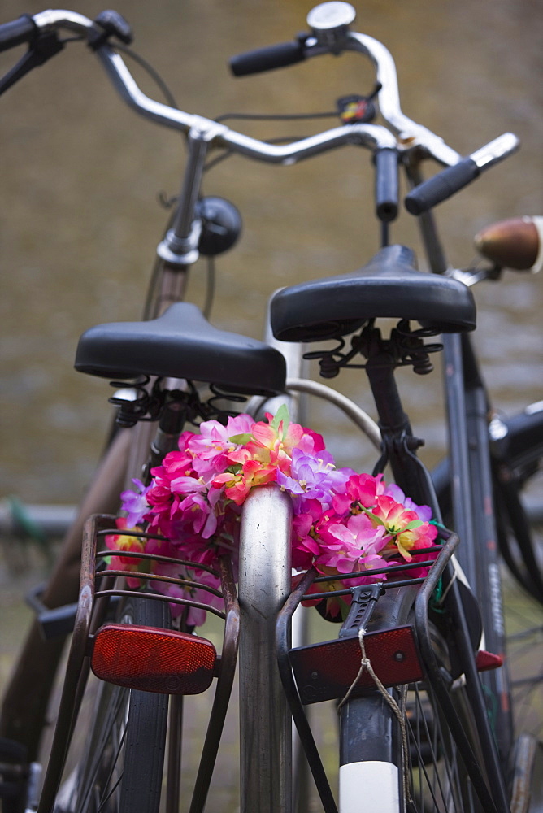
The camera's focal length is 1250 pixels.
| farther object (the black handlebar grip at 441,186 | the flower garland) | The black handlebar grip. |
| point 2,37 depth (from camera) | 1.7 metres. |
| extra camera distance the rubber handle grip at 267,58 compared to point 181,675 | 0.8 metres. |
| the black bicycle saddle at 182,353 compared to point 229,232, nearer | The black bicycle saddle at 182,353. |
| camera-to-point 309,549 distance | 1.2 metres. |
| d(the black bicycle saddle at 182,353, the rubber handle grip at 267,58) | 0.8 metres. |
